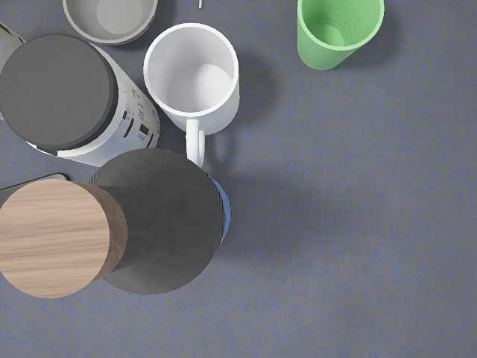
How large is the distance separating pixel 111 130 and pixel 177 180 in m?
0.110

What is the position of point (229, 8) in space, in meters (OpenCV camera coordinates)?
(-0.008, -0.166, 0.421)

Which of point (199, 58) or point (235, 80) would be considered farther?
point (199, 58)

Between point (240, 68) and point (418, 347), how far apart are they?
310 mm

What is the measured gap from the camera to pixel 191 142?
33.6 cm

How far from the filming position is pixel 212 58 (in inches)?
15.53

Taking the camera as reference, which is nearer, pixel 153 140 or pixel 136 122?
pixel 136 122

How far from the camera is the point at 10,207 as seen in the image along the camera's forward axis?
0.361 feet

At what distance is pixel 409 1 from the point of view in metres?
0.420

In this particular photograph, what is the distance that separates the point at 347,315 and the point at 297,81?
225 millimetres

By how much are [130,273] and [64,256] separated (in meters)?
0.076

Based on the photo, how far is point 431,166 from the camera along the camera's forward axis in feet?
1.346

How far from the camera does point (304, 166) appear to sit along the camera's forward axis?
41.2 cm

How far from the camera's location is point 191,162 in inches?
8.80

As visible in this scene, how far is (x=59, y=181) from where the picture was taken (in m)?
0.110

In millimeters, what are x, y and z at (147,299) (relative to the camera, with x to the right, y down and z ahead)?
(-86, 113, 406)

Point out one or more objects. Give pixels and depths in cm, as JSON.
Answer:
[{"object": "jar", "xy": [74, 101], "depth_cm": 27.1}, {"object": "mug", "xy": [194, 81], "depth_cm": 41.3}]

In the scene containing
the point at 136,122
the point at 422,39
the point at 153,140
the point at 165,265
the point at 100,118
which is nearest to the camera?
the point at 165,265
